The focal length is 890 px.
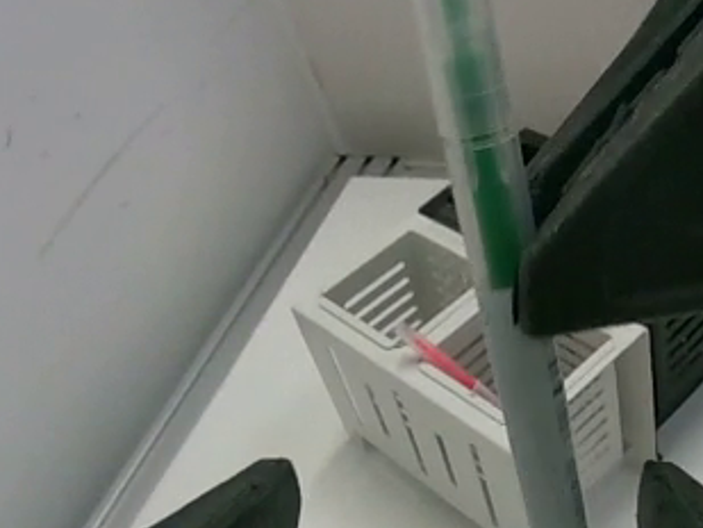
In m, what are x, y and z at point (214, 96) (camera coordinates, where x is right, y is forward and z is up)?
(-0.111, 0.796, 0.137)

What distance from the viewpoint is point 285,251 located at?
0.840 metres

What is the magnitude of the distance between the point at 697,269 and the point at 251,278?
718 millimetres

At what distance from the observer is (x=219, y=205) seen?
2.638ft

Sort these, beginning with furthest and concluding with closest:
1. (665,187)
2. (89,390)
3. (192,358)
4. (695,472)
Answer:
(192,358)
(89,390)
(695,472)
(665,187)

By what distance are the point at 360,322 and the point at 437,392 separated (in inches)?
3.00

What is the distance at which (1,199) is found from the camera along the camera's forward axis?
62.1 centimetres

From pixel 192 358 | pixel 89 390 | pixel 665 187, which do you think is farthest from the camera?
pixel 192 358

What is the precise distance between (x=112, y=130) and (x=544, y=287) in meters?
0.623

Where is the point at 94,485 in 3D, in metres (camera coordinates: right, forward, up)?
(-0.191, 0.685, -0.167)

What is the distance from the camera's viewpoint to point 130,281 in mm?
719

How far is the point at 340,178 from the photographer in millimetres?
913

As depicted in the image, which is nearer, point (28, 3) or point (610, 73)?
point (610, 73)

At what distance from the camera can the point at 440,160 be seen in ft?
2.930

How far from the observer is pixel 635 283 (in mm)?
119

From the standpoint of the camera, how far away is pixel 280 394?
676 mm

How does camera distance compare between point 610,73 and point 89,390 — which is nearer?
point 610,73

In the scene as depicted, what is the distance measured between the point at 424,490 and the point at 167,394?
27.1cm

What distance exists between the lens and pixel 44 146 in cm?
64.9

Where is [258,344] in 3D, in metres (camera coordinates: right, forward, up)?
(-0.072, 0.725, -0.065)

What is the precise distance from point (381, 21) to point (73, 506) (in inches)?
19.29

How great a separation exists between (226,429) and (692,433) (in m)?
0.333

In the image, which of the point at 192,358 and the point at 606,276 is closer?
the point at 606,276
